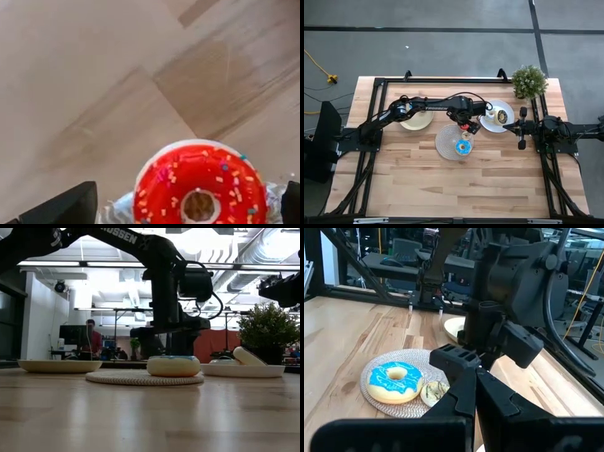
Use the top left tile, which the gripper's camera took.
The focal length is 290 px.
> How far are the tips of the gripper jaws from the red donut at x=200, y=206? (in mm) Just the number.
13
